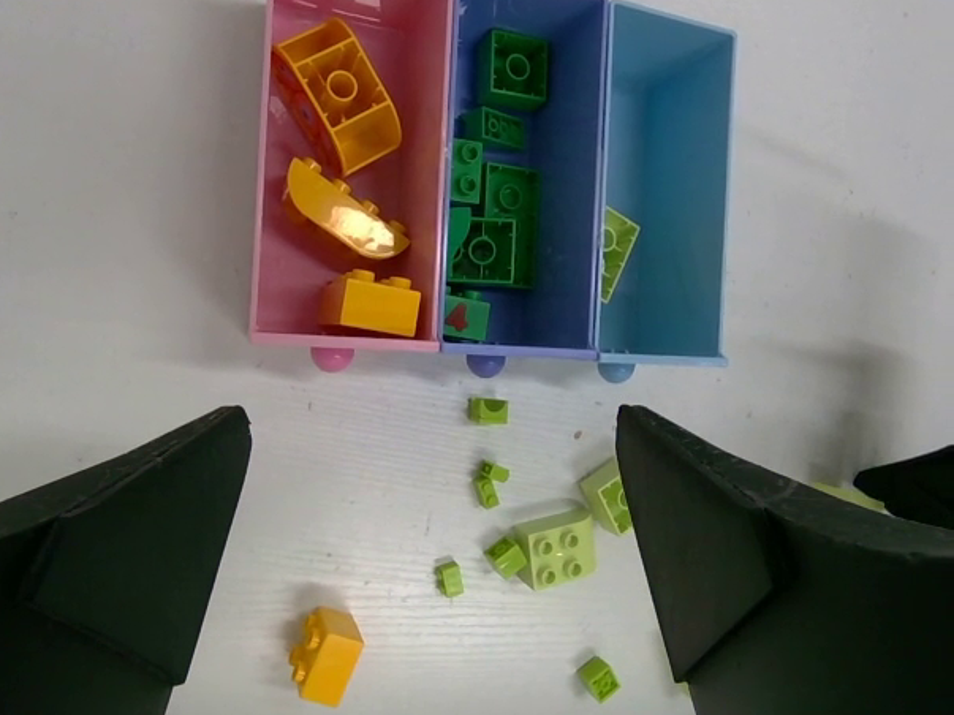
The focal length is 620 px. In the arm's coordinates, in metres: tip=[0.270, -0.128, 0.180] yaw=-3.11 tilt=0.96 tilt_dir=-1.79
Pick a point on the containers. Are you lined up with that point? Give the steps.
Containers: at (353, 340)
Where the gripper would land if it went straight down: (324, 394)
Error right in the picture ≈ 0.001 m
Error up in the picture ≈ 0.024 m
Picture right, in the arm's axes = (cos(yaw), sin(yaw)) = (cos(-3.11), sin(-3.11)) = (-1.000, -0.032)
Picture up, in the arm's axes = (-sin(yaw), cos(yaw)) = (0.032, -1.000)
Move = error right × picture right + error up × picture up = 0.001 × (-1.000, -0.032) + 0.024 × (0.032, -1.000) = (0.000, -0.024) m
New position = tip + move = (0.270, -0.128) + (0.000, -0.024) = (0.270, -0.152) m
Length of the move = √(0.000² + (-0.024)²) = 0.024 m
Lined up (within 0.02 m)? 0.024 ≥ 0.02, so no
